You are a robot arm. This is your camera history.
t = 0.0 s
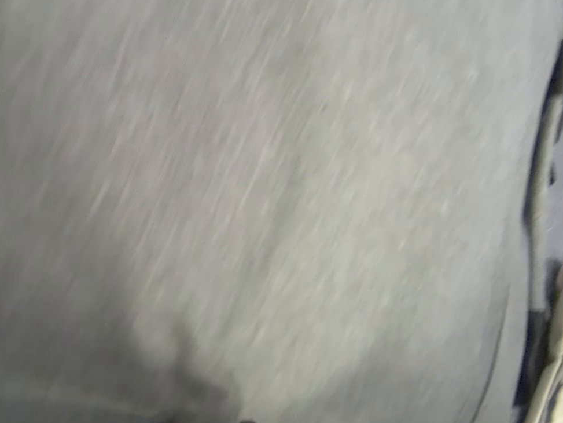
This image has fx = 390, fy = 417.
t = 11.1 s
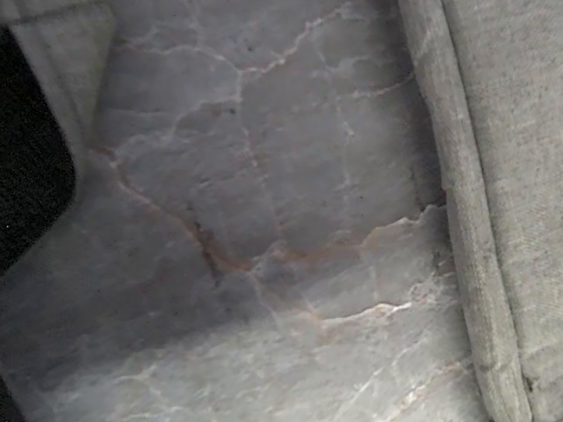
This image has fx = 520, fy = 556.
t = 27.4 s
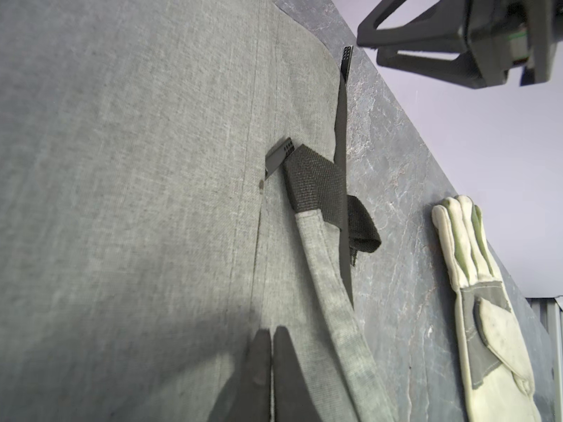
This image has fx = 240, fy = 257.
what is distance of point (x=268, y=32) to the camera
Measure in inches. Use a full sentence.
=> Point (x=268, y=32) sits 6.4 in from the camera.
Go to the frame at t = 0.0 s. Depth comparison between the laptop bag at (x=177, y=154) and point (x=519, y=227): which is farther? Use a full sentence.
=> In terms of distance to the camera, between the laptop bag at (x=177, y=154) and point (x=519, y=227) the larger belongs to point (x=519, y=227).
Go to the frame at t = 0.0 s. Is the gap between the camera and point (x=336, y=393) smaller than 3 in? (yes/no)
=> No
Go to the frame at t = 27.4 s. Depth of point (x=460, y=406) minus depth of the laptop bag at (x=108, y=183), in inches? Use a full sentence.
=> Relative to the laptop bag at (x=108, y=183), point (x=460, y=406) is further back by 5.6 in.
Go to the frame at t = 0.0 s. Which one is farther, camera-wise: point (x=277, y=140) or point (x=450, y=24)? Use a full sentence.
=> Measured from the camera, the farther of point (x=277, y=140) and point (x=450, y=24) is point (x=450, y=24).
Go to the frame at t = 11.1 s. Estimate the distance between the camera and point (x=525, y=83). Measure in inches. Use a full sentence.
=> The scene depth at point (x=525, y=83) is 4.3 in.
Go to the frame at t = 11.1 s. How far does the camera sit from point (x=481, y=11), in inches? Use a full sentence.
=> The picture puts point (x=481, y=11) at a depth of 4.2 in.
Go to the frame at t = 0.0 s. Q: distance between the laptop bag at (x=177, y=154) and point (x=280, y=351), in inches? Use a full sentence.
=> The laptop bag at (x=177, y=154) and point (x=280, y=351) are 2.4 in apart.
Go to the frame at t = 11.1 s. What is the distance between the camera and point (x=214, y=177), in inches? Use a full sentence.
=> The scene depth at point (x=214, y=177) is 5.3 in.
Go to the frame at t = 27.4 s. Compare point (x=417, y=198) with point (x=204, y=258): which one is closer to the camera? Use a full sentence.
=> In the comparison between point (x=417, y=198) and point (x=204, y=258), the closer to the camera is point (x=204, y=258).
